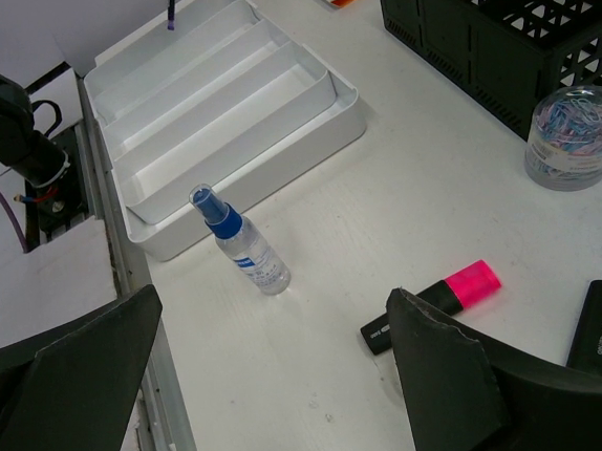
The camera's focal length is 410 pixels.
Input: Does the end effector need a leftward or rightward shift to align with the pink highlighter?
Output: right
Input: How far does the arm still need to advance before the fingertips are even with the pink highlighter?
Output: 8.3 centimeters
